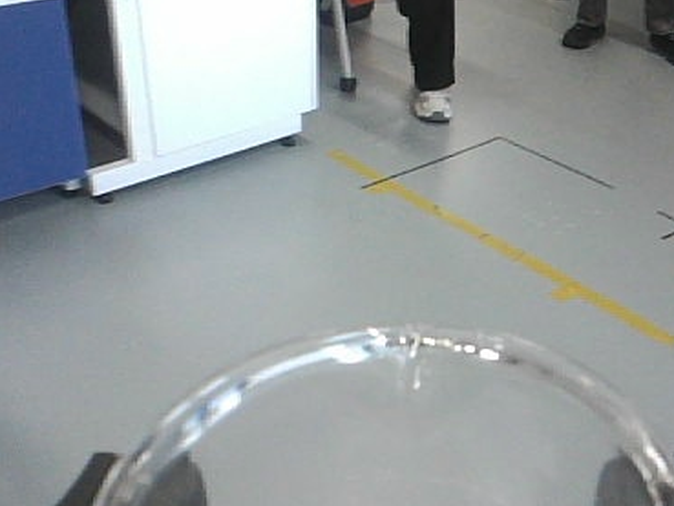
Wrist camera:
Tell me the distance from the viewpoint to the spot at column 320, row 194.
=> Depth: 2.35 metres.
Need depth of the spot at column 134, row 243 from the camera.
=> Roughly 2.14 metres from the viewpoint.
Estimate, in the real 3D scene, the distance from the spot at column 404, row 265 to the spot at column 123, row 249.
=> Looks like 0.64 metres.
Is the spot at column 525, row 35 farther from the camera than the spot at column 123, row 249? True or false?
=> true
